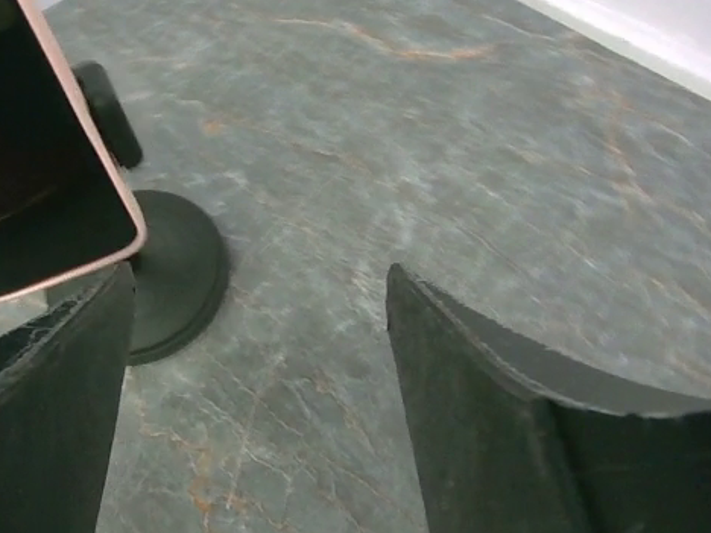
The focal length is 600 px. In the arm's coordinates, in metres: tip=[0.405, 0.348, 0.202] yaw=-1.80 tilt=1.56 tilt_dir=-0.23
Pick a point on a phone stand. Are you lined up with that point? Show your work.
Phone stand: at (158, 274)
Spot straight below the gripper: (310, 479)
Gap right in the picture ≈ -0.081 m
Gap up in the picture ≈ 0.110 m
Picture right, in the arm's axes = (cos(yaw), sin(yaw)) = (cos(-1.80), sin(-1.80)) = (-0.227, -0.974)
Picture up, in the arm's axes = (-sin(yaw), cos(yaw)) = (0.974, -0.227)
Move = gap right * picture right + gap up * picture up = -0.081 * (-0.227, -0.974) + 0.110 * (0.974, -0.227) = (0.126, 0.054) m
New position = tip + move = (0.405, 0.348) + (0.126, 0.054) = (0.531, 0.402) m
Length of the move = sqrt(0.126^2 + 0.054^2) = 0.137 m
Lined up (within 0.02 m)? 0.137 >= 0.02, so no
